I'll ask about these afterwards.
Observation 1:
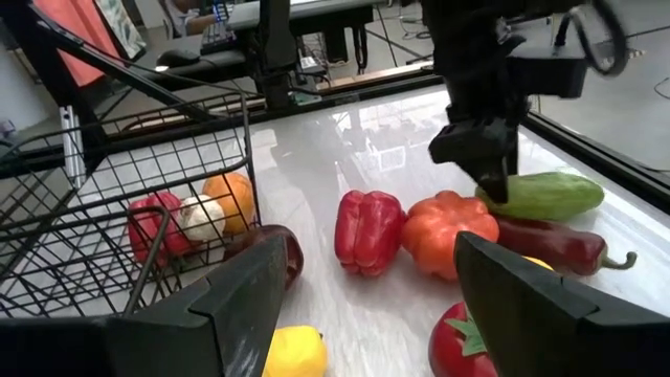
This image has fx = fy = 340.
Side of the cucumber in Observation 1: right.
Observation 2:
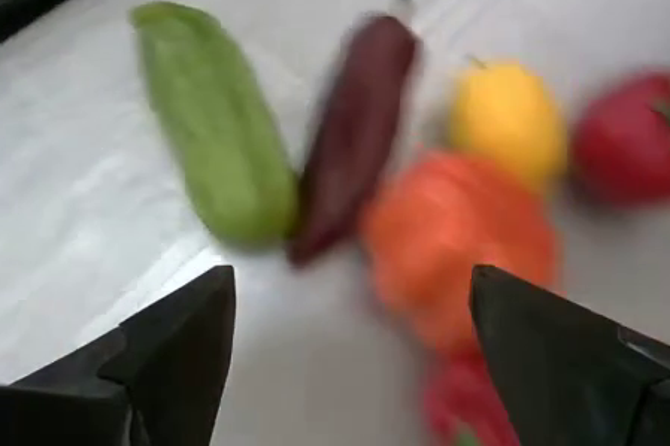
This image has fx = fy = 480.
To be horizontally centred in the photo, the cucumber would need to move right.
